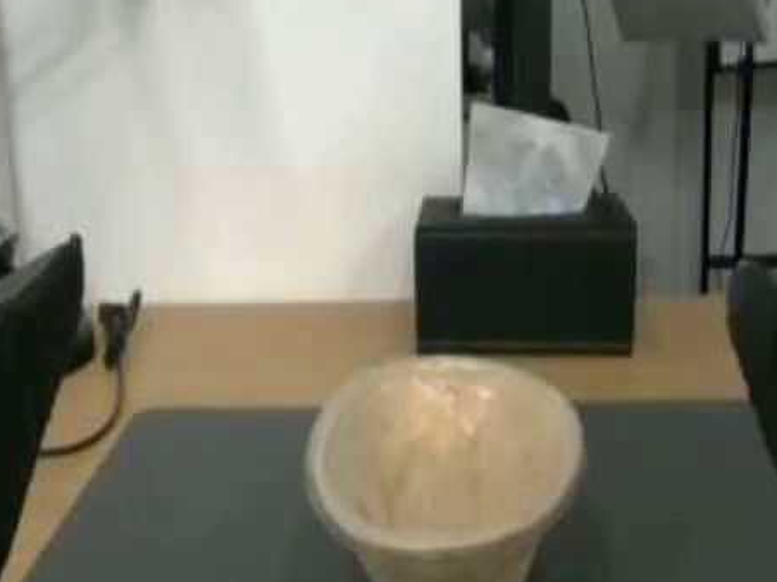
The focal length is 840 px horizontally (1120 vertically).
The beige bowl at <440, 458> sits 0.532 m from the camera.
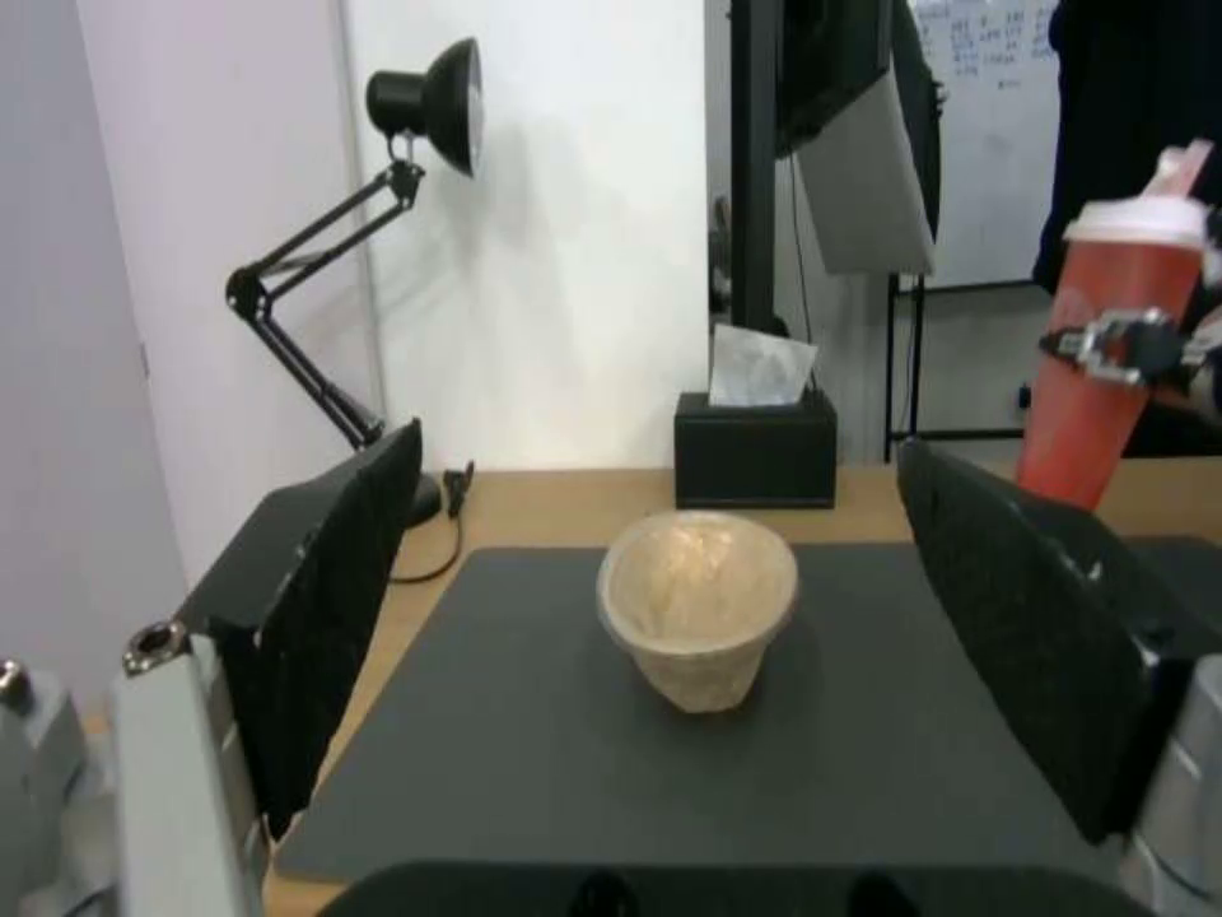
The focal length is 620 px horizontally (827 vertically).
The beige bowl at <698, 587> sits 0.539 m from the camera.
